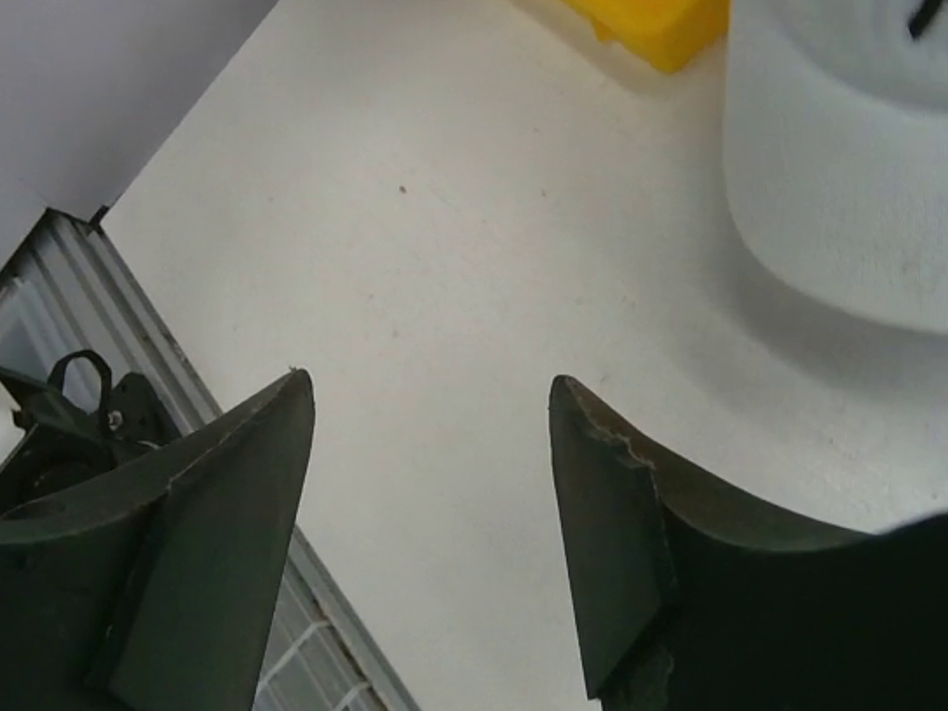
If you push the white hat located at column 868, row 114 sideways from its left side, as seen from the camera, does it move toward the gripper or away from the gripper? Answer: away from the gripper
Cutting the print down the middle and keeping only the left piece, would you still have most of the white hat located at column 868, row 114? Answer: no
